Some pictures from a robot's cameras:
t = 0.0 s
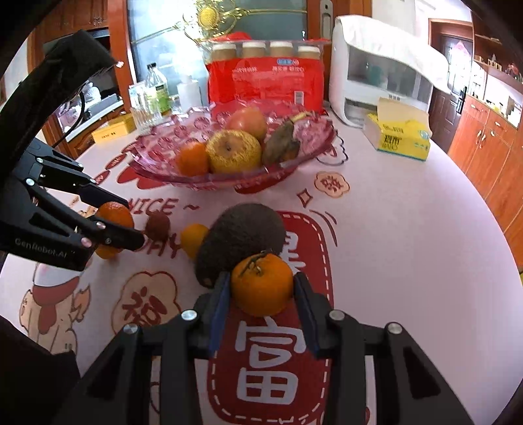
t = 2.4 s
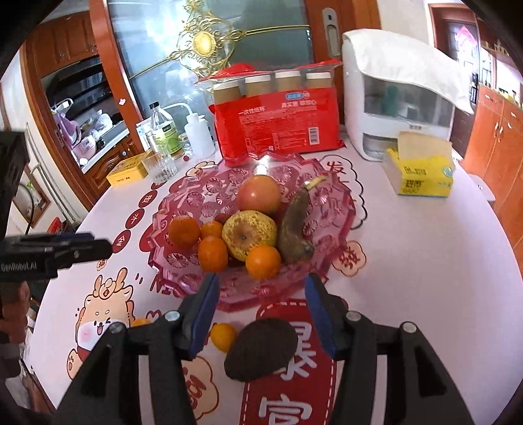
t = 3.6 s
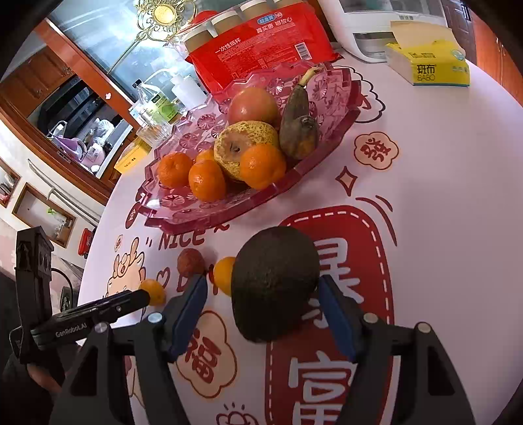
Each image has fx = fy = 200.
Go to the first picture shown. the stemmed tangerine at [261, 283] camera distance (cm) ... 9.8
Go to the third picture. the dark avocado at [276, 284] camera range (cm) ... 9.9
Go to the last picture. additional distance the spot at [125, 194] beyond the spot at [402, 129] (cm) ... 29.2
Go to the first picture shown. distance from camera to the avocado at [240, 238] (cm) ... 14.0
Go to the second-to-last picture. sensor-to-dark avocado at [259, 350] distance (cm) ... 14.6
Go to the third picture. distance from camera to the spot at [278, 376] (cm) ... 11.4
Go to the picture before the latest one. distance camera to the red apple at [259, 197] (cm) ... 28.0
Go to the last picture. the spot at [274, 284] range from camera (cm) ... 9.9
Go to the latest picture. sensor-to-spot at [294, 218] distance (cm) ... 18.2
